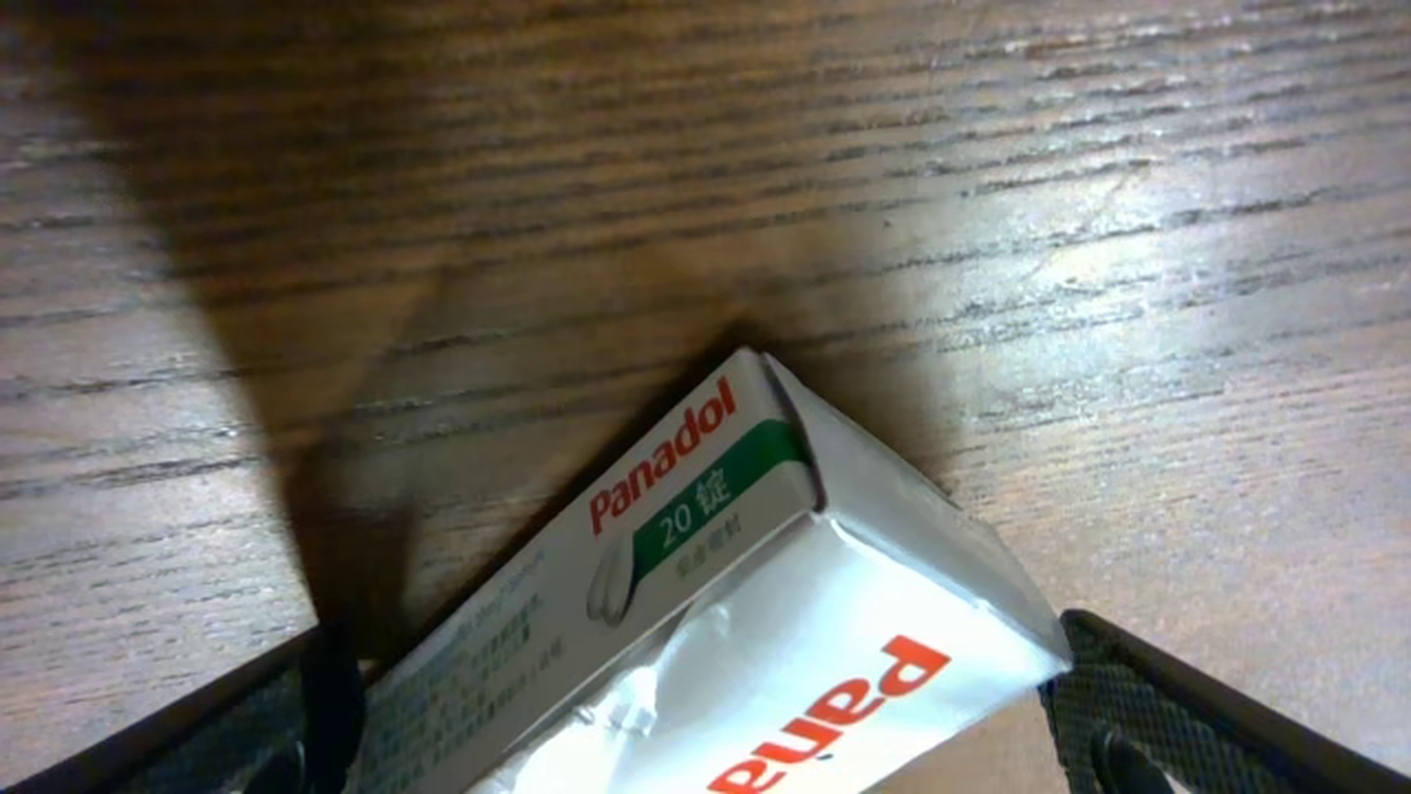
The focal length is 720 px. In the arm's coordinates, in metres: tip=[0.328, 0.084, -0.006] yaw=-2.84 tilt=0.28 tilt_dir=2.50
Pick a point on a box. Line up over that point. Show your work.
Box: pixel (761, 620)
Where the gripper would land: (689, 588)
Offset right in the image ≈ 0.004 m
Offset up in the image ≈ 0.029 m (as if seen from straight overhead; perspective puts the point's pixel below the landing spot)
Image right, in the arm's axes = (cos(yaw), sin(yaw)) = (cos(-2.84), sin(-2.84)) = (-0.955, -0.297)
Image up, in the arm's axes = (-sin(yaw), cos(yaw)) = (0.297, -0.955)
Move = offset right × image right + offset up × image up = 0.004 × (-0.955, -0.297) + 0.029 × (0.297, -0.955) = (0.005, -0.029) m
Goal = tip + move = (0.328, 0.084) + (0.005, -0.029) = (0.333, 0.055) m
Distance to move = √(0.005² + (-0.029)²) = 0.029 m
Lined up to begin with (within 0.02 m)? 0.029 ≥ 0.02, so no
